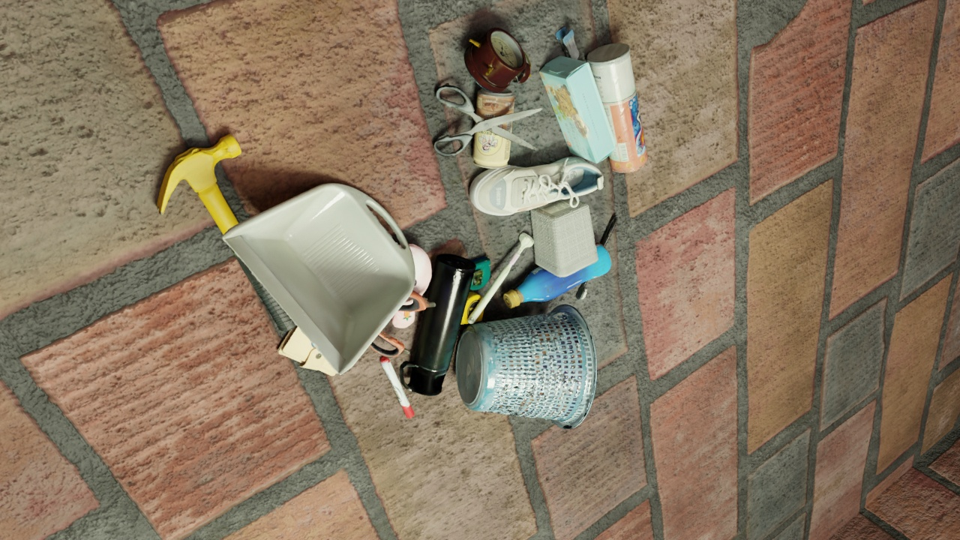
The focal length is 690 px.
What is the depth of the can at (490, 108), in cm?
107.6
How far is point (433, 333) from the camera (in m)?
1.131
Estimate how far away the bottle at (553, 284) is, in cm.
127.2
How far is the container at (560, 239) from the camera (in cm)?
122.3
